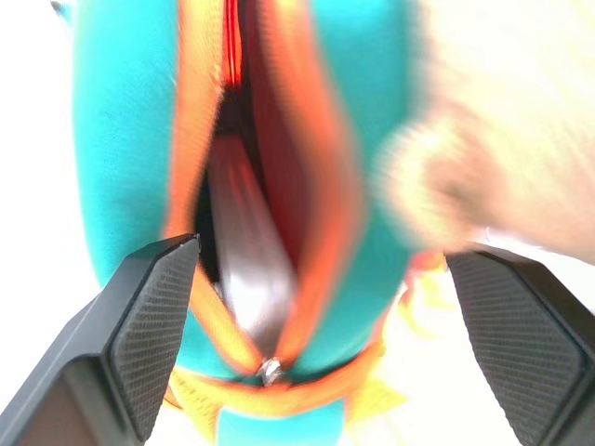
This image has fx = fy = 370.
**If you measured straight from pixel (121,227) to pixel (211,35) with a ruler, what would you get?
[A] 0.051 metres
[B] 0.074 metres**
A

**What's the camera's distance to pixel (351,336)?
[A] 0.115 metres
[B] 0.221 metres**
A

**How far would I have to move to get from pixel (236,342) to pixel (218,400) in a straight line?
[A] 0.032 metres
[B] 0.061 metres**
A

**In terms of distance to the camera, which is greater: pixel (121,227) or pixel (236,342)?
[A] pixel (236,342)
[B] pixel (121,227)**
A

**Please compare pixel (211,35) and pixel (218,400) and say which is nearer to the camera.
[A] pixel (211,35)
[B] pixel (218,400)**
A

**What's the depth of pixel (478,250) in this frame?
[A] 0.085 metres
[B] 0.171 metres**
A

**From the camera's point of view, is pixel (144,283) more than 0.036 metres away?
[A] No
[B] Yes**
B

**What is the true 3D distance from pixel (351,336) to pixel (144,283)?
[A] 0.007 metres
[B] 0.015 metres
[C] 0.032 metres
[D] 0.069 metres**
D

